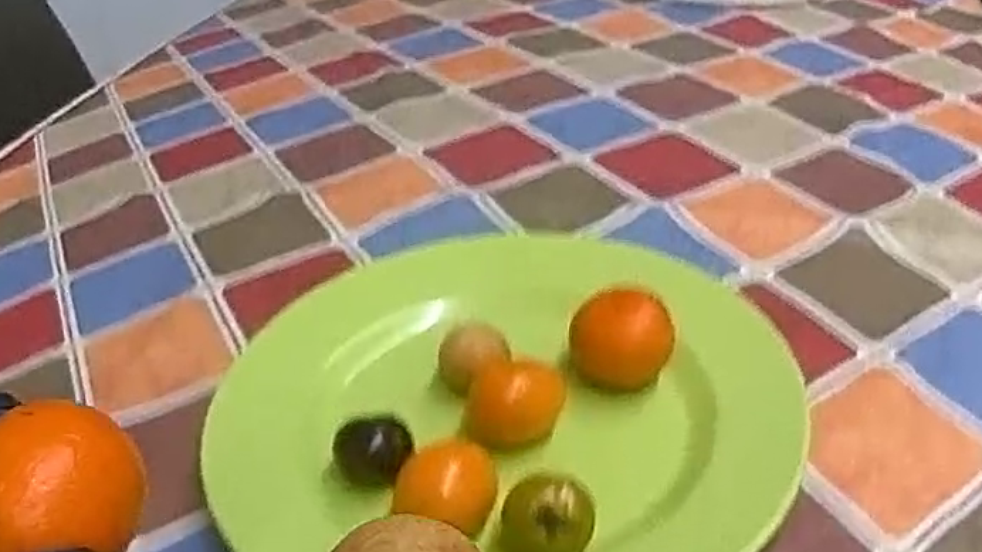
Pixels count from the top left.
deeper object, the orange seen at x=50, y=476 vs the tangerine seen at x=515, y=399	tangerine
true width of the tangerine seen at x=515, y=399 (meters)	0.034
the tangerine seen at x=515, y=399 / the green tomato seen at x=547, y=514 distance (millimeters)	54
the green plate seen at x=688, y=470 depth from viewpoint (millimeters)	285
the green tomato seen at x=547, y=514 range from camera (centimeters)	25.5
